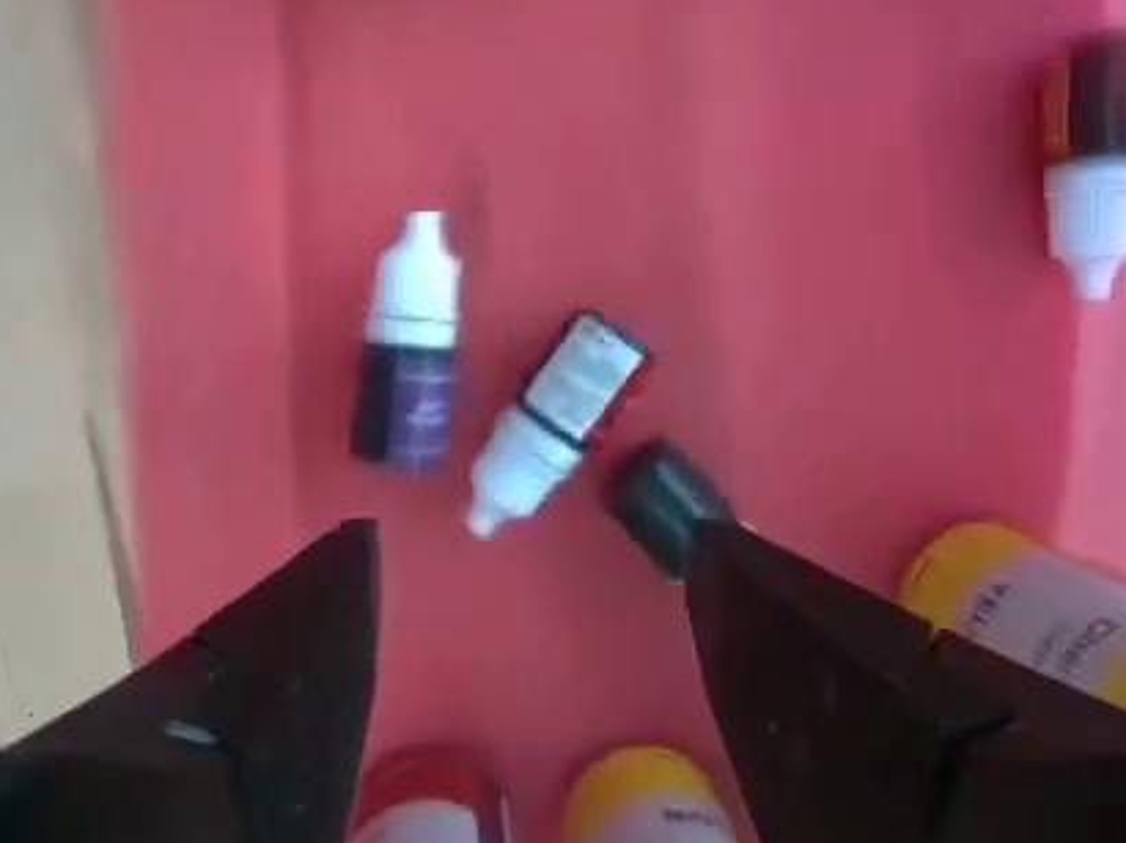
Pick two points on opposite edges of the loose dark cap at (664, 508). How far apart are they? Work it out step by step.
Real size ≈ 2.0 cm
Edges: (634, 539), (702, 471)
Size in the image = √((702 - 634)² + (539 - 471)²) = 96 px
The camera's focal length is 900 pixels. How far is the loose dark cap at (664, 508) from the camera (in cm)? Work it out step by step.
Distance = focal length × real size / size in the image = 900 × 2.0 / 96 = 18.8 cm
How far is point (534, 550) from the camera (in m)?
0.189
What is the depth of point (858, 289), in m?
0.182
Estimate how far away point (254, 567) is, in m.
0.189
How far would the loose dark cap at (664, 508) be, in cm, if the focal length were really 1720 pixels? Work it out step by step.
Distance = focal length × real size / size in the image = 1720 × 2.0 / 96 = 35.8 cm
